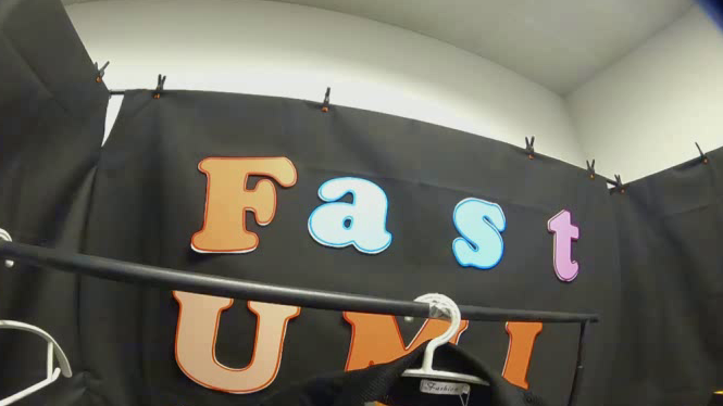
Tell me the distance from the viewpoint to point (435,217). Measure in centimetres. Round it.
around 98 cm
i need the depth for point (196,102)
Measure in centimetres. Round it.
around 105 cm
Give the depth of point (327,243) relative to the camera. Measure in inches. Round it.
around 35 in
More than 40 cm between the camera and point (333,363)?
yes
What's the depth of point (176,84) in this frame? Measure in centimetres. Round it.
around 109 cm
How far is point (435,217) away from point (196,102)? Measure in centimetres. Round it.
around 88 cm
